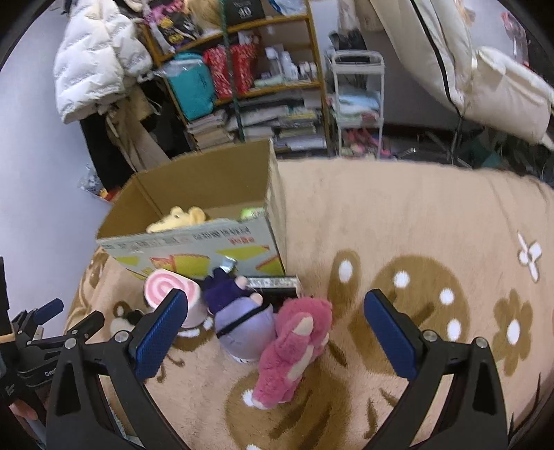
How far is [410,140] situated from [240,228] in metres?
1.307

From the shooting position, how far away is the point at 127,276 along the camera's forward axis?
0.306m

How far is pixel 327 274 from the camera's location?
25.3 centimetres

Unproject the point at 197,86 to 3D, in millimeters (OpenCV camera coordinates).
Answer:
(-334, -612, 717)

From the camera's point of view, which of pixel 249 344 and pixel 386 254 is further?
pixel 386 254

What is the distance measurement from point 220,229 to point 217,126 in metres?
0.901

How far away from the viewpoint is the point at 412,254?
0.786ft

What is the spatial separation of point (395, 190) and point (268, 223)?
24.7 centimetres

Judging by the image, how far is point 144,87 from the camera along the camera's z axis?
0.742 meters

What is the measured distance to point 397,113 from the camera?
99.8 centimetres

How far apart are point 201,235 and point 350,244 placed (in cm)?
18.7

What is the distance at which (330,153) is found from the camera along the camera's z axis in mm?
1010

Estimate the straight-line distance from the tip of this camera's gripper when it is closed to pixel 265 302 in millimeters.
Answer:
90

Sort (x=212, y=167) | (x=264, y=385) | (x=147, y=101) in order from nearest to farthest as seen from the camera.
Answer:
1. (x=264, y=385)
2. (x=212, y=167)
3. (x=147, y=101)

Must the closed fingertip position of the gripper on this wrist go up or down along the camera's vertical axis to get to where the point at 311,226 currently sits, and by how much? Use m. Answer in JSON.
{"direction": "up", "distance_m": 0.042}

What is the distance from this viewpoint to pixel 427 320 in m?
0.186

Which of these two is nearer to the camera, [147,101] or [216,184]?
[216,184]

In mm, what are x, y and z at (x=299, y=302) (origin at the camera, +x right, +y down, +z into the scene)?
(21, 65, 184)

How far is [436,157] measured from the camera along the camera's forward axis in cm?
81.7

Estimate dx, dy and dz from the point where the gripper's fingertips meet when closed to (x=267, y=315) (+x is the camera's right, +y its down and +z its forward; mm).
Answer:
(-10, 48, 71)

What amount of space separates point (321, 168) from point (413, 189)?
175 mm

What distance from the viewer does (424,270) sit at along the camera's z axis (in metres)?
0.222

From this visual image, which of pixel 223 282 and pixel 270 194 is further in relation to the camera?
pixel 223 282

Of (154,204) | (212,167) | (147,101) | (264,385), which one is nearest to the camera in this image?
(264,385)

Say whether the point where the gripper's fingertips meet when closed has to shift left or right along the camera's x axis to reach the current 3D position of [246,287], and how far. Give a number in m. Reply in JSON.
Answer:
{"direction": "left", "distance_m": 0.032}

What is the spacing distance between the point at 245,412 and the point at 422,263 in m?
0.281

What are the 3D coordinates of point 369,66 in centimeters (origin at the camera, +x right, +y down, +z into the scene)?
(31.9, -56.0, 51.9)
